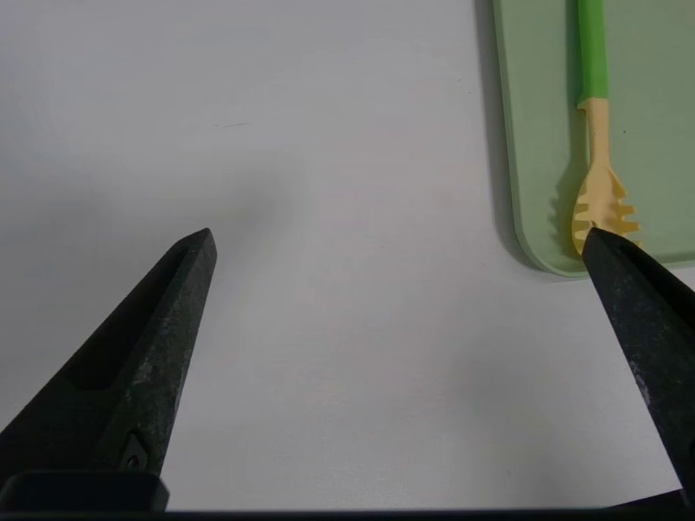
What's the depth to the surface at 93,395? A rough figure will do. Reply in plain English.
About 7 cm from the camera.
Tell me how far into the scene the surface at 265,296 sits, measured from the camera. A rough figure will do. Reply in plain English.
Depth: 24 cm.
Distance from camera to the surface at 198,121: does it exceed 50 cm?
no
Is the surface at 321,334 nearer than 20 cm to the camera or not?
no
